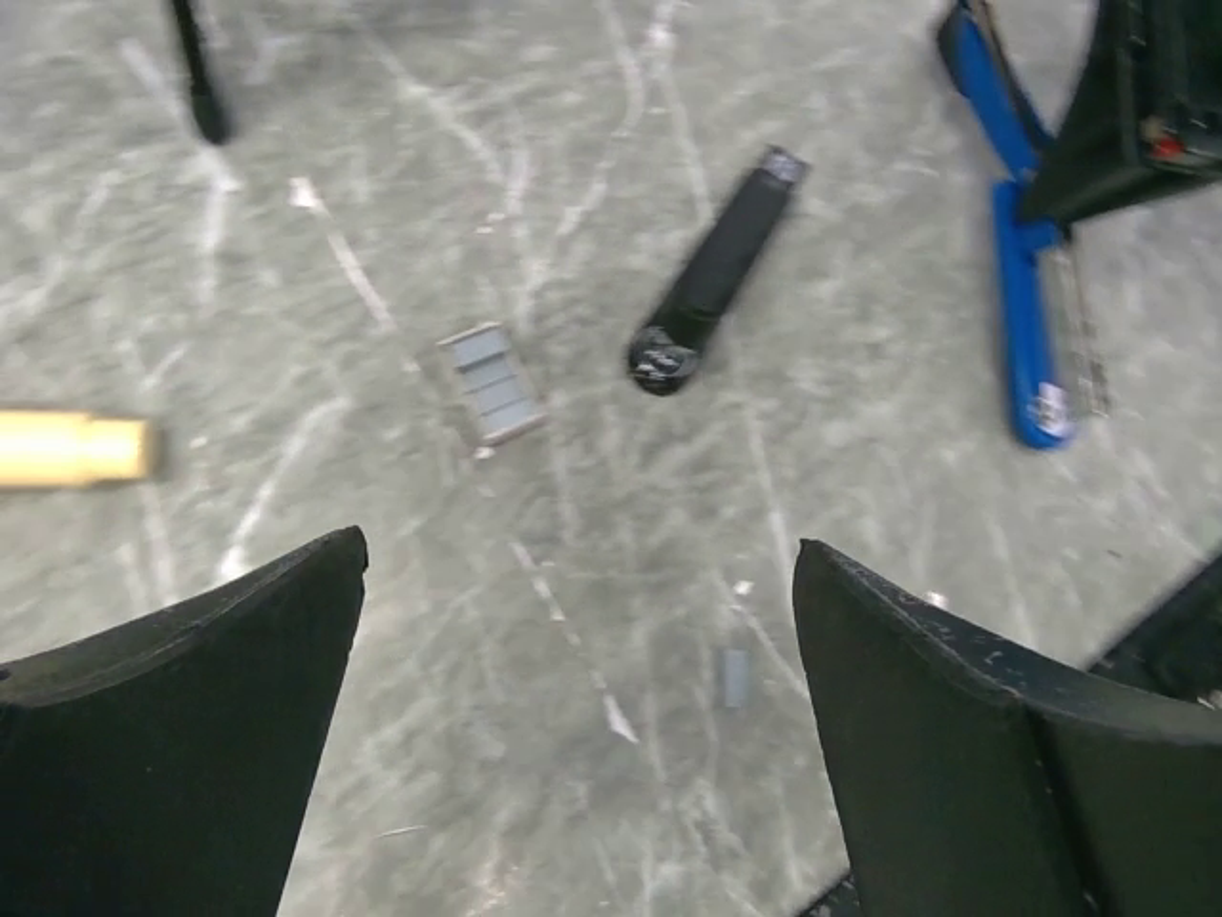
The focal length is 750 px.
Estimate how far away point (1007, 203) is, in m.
0.422
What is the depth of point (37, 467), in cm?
29.7
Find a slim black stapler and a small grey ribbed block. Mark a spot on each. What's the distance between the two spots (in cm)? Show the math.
Slim black stapler: pixel (716, 266), depth ~ 33.5 cm
Small grey ribbed block: pixel (485, 384), depth ~ 36.6 cm
Offset across the image ~ 11.9 cm
Depth offset = 36.6 - 33.5 = 3.1 cm
Straight-line distance = sqrt(offset across the image**2 + depth offset**2) = sqrt(11.9**2 + 3.1**2) = 12.3 cm
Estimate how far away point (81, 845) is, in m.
0.072
